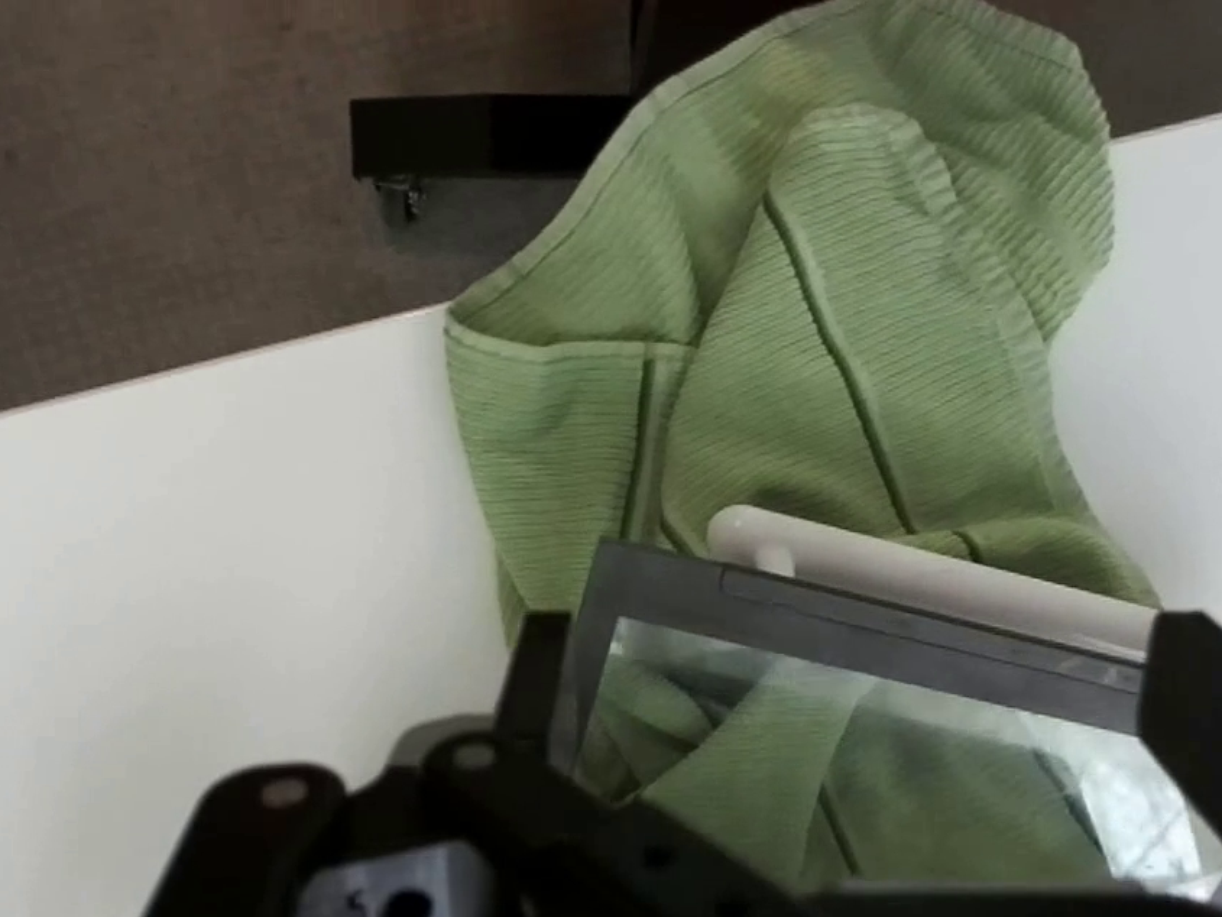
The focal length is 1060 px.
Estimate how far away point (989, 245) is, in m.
0.392
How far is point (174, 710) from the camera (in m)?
0.408
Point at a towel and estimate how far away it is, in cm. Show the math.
Location: (755, 337)
Edges: (449, 314), (1079, 297)
Apparent span = √((1079 - 449)² + (314 - 297)²) = 630 px
True span ≈ 23.4 cm
Distance from the camera = focal length × true span / apparent span = 1060 × 23.4 / 630 = 39.4 cm
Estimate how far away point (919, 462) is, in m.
0.406
